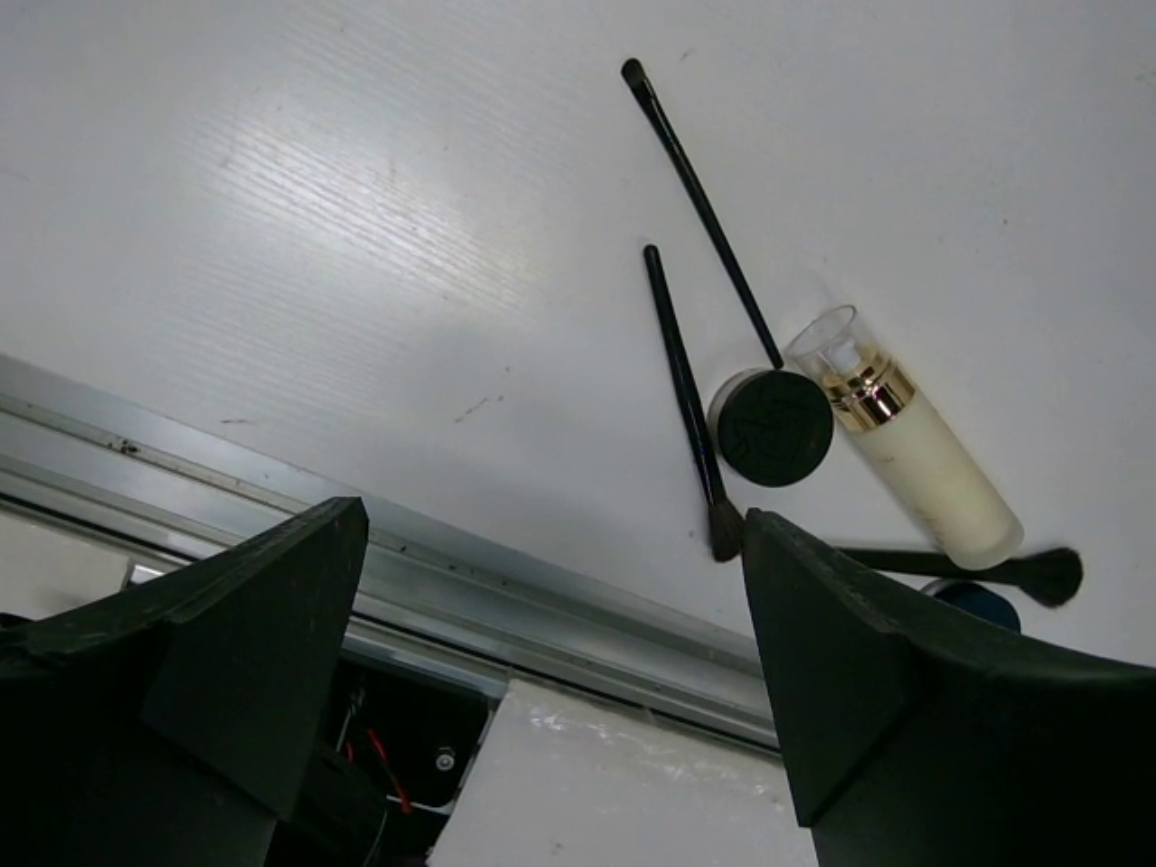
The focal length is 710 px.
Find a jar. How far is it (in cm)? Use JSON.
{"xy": [775, 428], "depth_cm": 37.0}
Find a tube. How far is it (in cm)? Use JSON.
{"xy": [922, 470], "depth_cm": 37.8}
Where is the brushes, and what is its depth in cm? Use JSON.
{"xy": [703, 201], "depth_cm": 36.7}
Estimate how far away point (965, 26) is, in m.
0.376
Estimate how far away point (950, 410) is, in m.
0.414
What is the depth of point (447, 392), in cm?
36.7
